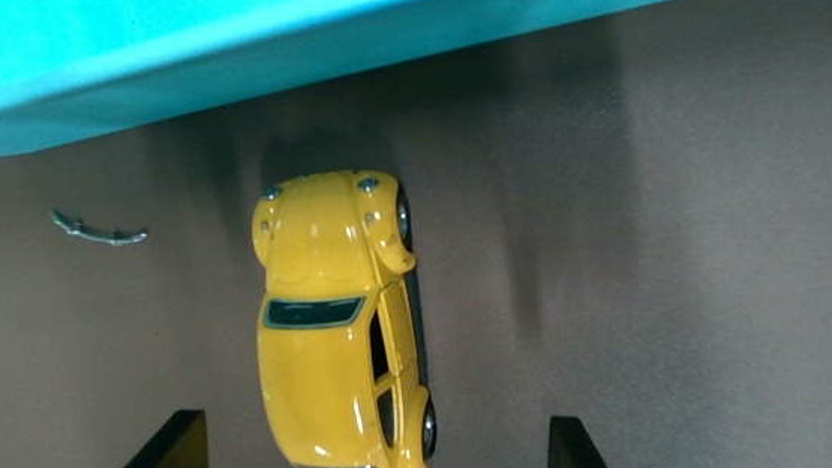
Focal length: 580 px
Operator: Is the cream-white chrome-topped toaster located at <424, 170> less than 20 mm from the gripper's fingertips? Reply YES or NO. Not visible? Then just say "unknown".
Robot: unknown
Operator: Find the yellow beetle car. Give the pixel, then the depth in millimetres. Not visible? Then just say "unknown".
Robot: <341, 342>, 160 mm
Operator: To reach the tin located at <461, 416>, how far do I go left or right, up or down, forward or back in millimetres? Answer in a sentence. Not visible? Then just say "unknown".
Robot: unknown
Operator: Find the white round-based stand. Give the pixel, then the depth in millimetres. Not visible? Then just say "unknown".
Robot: unknown
